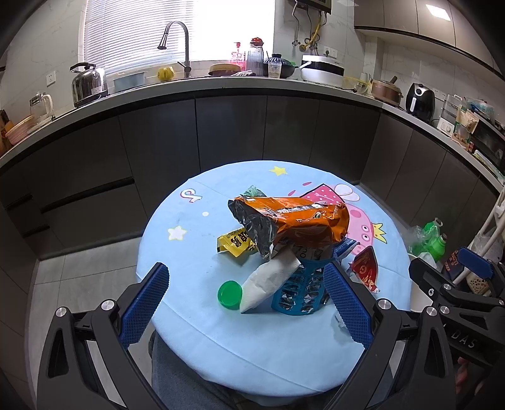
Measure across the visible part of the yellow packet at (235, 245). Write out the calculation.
Physical size ~ 4.0 cm
Edges: (230, 232), (239, 255)
Size in pixels = sqrt((239 - 230)**2 + (255 - 232)**2) = 25 px
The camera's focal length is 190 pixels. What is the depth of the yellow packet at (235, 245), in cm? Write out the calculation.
Depth = focal length * physical size / size in pixels = 190 * 4.0 / 25 = 30.4 cm
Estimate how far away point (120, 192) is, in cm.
82.2
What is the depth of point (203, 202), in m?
0.42
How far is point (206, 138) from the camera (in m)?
0.84
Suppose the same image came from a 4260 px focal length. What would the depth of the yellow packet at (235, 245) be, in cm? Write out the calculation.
Depth = focal length * physical size / size in pixels = 4260 * 4.0 / 25 = 681.6 cm
